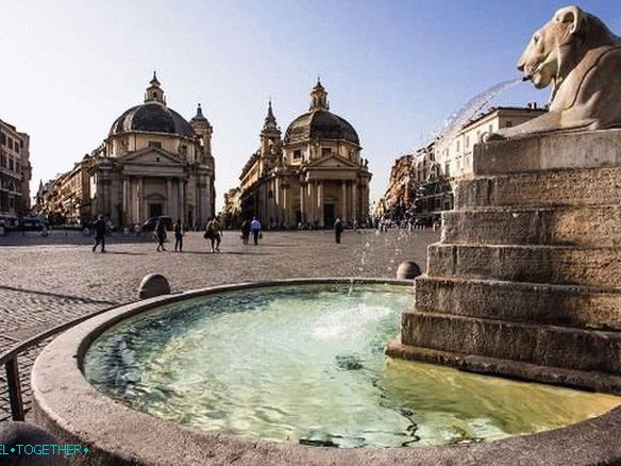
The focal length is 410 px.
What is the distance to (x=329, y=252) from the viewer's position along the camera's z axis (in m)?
19.2

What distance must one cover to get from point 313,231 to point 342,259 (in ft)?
127

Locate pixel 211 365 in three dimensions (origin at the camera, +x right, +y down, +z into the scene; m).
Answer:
(-0.87, 1.15, 3.60)

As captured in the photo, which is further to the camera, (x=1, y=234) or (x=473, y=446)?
(x=1, y=234)

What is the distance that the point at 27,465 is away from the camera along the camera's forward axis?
1.51m

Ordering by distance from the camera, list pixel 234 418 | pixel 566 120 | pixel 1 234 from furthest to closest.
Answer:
1. pixel 1 234
2. pixel 566 120
3. pixel 234 418

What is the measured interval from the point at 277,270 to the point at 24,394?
9.01 m

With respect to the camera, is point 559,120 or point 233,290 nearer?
point 559,120

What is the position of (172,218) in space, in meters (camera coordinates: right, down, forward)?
(-20.97, -2.19, 62.89)

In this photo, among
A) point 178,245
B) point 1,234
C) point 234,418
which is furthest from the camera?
point 1,234

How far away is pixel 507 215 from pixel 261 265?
11059 mm

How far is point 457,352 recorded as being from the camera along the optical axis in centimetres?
341

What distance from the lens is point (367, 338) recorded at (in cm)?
433

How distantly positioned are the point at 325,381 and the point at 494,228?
1994 millimetres

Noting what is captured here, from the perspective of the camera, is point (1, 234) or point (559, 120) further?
point (1, 234)

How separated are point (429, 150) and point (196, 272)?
728 centimetres

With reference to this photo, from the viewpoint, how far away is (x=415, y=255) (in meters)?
16.7

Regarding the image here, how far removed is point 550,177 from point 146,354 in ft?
13.2

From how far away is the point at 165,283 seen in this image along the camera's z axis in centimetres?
659

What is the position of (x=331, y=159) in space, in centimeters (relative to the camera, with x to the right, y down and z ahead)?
(330, -1182, 6621)

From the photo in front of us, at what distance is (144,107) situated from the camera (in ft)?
219

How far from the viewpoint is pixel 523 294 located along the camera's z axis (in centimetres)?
329

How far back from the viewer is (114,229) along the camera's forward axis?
60873 mm
